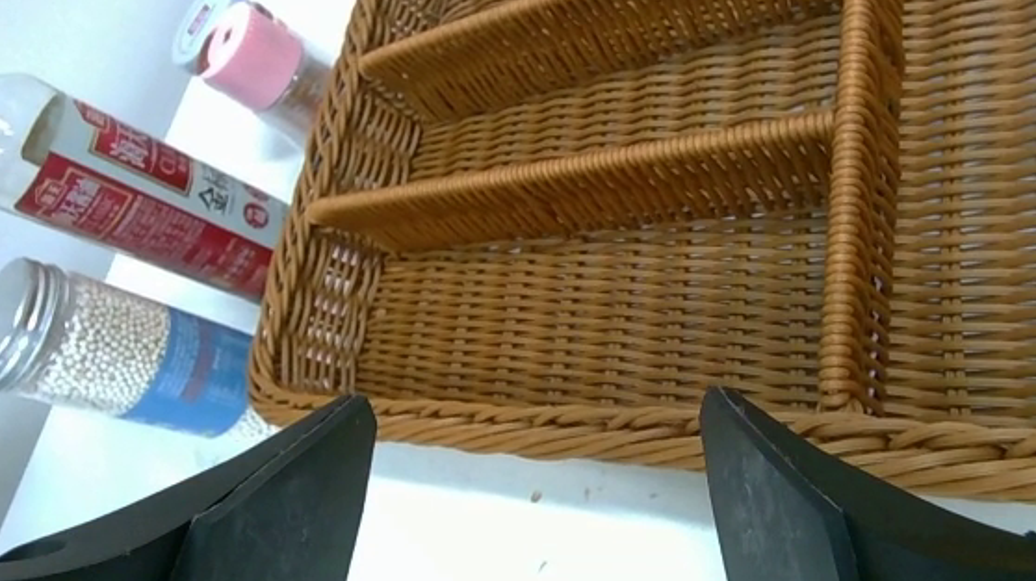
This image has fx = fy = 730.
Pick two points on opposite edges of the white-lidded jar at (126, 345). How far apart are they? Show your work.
Actual size ≈ 5.7 cm
Edges: (111, 415), (137, 295)
Apparent size = √((137 − 111)² + (415 − 295)²) = 123 px
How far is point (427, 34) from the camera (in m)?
0.346
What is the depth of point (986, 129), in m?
0.232
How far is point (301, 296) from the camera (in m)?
0.349
